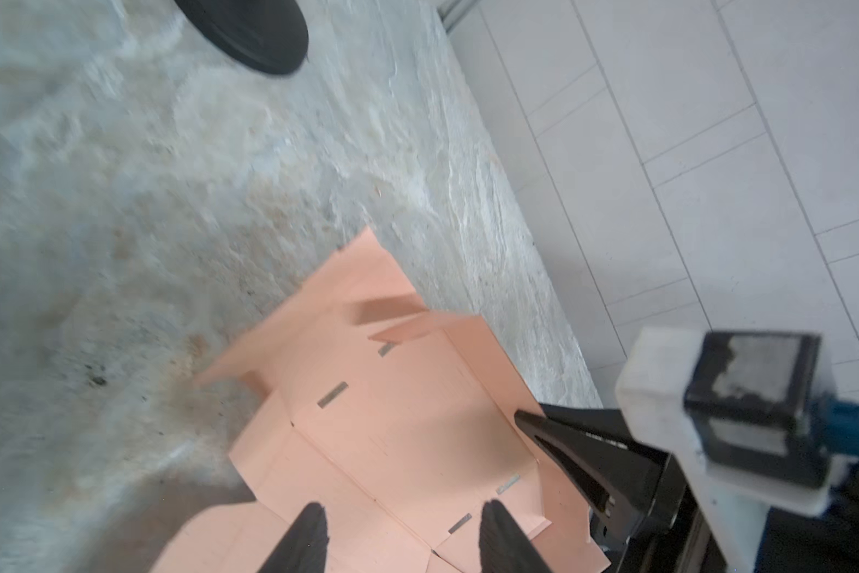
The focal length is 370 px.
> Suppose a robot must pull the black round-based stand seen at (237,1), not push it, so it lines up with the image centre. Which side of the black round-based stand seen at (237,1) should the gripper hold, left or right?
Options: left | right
right
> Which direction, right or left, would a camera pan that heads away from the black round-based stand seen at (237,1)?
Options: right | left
right
